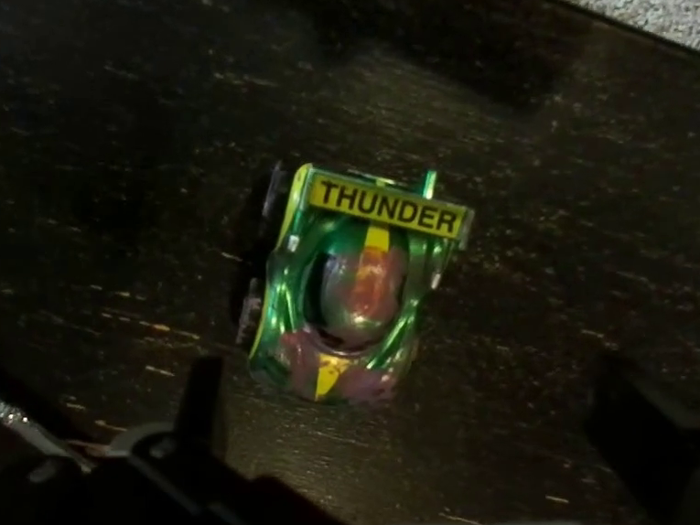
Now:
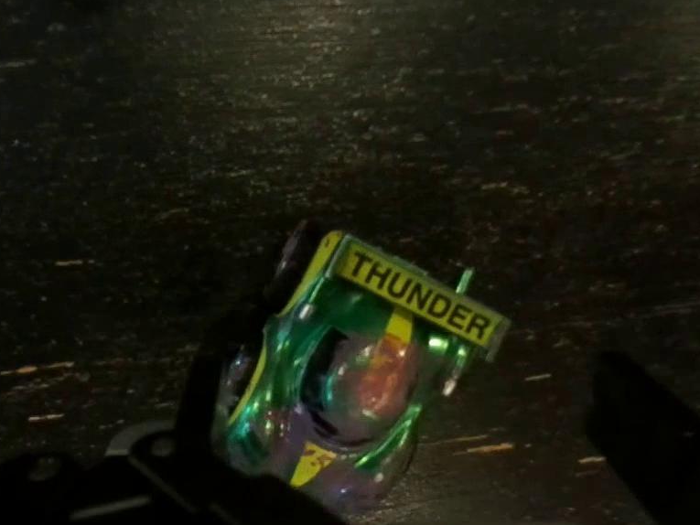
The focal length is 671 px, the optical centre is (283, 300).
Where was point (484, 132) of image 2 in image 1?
[605, 288]
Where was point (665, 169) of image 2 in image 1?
out of view
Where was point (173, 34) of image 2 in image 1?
[394, 109]
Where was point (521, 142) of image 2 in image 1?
[630, 308]
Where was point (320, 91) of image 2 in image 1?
[490, 202]
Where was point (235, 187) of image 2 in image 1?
hidden
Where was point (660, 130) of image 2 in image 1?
out of view
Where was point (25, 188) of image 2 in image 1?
[223, 184]
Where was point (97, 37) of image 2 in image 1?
[333, 86]
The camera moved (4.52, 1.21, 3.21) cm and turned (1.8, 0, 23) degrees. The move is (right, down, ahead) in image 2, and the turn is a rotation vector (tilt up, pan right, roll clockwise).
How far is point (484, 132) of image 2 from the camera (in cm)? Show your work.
Match in image 1: (605, 288)
Lens distortion: small
With the camera's turn undone = (605, 288) rotated by (-1.8, 0, -23) degrees = (578, 184)
Parallax in x = 578 - 484 = 94 px
Pixels from centre = 578 - 283 = 295 px
Depth = (focal length * move right - pixels from centre * move ahead) / parallax = (671 * 4.52 - 295 * 3.21) / 94 = (3032.92 - 946.95) / 94 = 2085.97 / 94 = 22.2 cm
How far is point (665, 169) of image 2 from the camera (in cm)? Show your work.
Match in image 1: out of view, so can't triangulate
Depth ~ 23.2 cm
